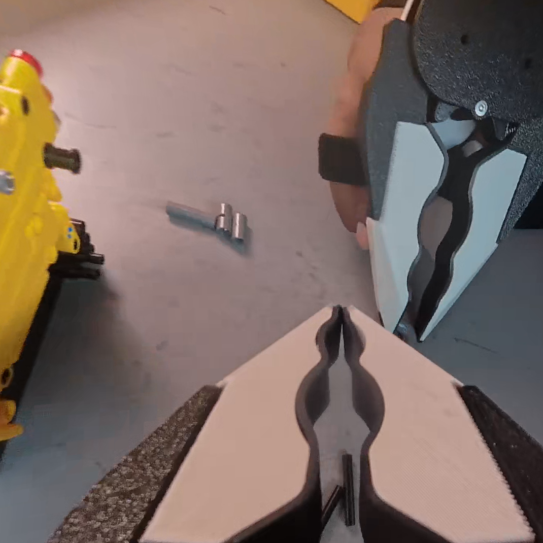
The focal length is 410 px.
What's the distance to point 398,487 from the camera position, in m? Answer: Somewhere near 0.063 m.
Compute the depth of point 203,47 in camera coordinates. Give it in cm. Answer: Close to 31.5 cm.
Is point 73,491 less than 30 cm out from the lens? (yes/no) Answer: yes
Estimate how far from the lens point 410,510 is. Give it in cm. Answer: Maybe 5.9 cm.
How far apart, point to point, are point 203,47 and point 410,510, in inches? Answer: I'd say 12.5 in.
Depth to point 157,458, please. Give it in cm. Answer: It's 7.8 cm away.
